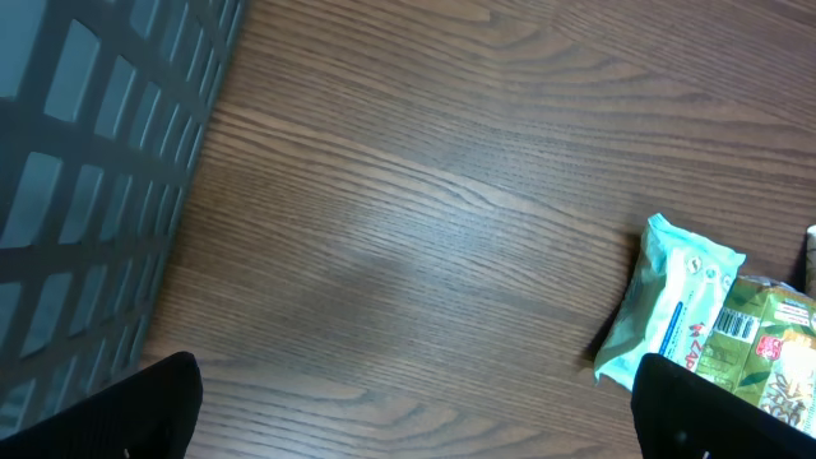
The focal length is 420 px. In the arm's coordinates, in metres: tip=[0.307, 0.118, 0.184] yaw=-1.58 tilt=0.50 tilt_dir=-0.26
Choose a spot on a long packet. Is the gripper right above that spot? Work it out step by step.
Long packet: pixel (686, 267)
Where the gripper would land: (371, 285)
Offset right in the image ≈ 0.213 m
Offset up in the image ≈ 0.015 m
Image right, in the arm's axes = (cos(yaw), sin(yaw)) = (cos(-1.58), sin(-1.58)) = (-0.009, -1.000)
Image up, in the arm's axes = (-sin(yaw), cos(yaw)) = (1.000, -0.009)
Move = offset right * image right + offset up * image up = 0.213 * (-0.009, -1.000) + 0.015 * (1.000, -0.009) = (0.013, -0.213) m
Goal = tip + move = (0.307, 0.118) + (0.013, -0.213) = (0.320, -0.095) m
Distance to move = sqrt(0.013^2 + (-0.213)^2) = 0.213 m
Lined up (within 0.02 m)? 0.213 >= 0.02, so no
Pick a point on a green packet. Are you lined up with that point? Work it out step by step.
Green packet: pixel (757, 361)
Where the gripper would land: (371, 285)
Offset right in the image ≈ 0.273 m
Offset up in the image ≈ -0.051 m
Image right, in the arm's axes = (cos(yaw), sin(yaw)) = (cos(-1.58), sin(-1.58)) = (-0.009, -1.000)
Image up, in the arm's axes = (-sin(yaw), cos(yaw)) = (1.000, -0.009)
Move = offset right * image right + offset up * image up = 0.273 * (-0.009, -1.000) + (-0.051) * (1.000, -0.009) = (-0.053, -0.273) m
Goal = tip + move = (0.307, 0.118) + (-0.053, -0.273) = (0.254, -0.155) m
Distance to move = sqrt((-0.053)^2 + (-0.273)^2) = 0.278 m
Lined up (within 0.02 m)? 0.278 >= 0.02, so no
